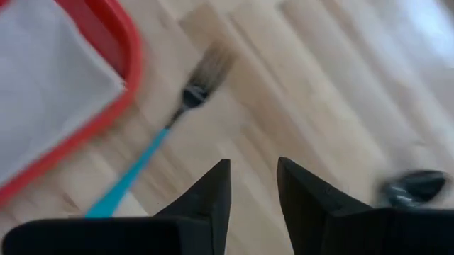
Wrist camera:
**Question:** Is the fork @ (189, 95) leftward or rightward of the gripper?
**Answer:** left

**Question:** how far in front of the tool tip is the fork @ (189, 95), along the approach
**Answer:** 12.3cm

